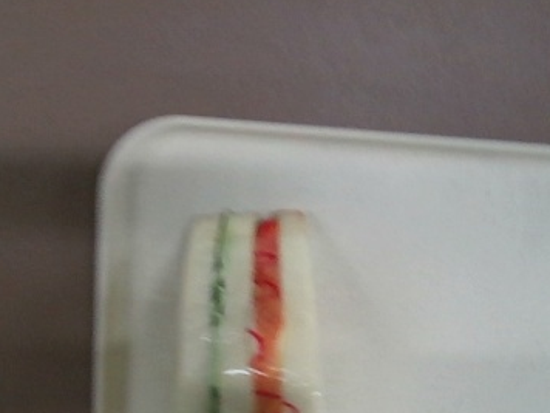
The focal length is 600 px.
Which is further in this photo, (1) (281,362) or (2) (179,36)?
(2) (179,36)

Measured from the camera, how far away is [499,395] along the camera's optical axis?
27.9 cm

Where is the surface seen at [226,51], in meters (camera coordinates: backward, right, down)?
(-0.255, -0.021, -0.065)

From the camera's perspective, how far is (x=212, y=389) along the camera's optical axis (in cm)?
21.4

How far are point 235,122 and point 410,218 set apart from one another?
8.7 cm

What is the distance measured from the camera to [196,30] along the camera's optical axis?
0.833 feet

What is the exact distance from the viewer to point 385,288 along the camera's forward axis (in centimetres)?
27.0

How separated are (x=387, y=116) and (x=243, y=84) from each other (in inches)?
2.48

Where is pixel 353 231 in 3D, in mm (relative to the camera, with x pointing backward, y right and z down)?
(-266, 34, 11)

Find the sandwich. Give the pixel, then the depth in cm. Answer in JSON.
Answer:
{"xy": [252, 396], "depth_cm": 21.2}

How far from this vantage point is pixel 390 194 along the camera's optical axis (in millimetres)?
264

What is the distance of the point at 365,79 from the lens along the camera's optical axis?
0.26 meters

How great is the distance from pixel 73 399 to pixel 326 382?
120mm

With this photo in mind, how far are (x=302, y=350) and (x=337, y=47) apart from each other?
4.96 inches

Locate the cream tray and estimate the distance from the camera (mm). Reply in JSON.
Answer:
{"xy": [522, 319], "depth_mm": 274}

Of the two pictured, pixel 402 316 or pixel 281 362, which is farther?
pixel 402 316

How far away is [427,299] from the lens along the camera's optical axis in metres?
0.27

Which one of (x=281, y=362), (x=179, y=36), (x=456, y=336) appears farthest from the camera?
(x=456, y=336)

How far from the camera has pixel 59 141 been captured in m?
0.26
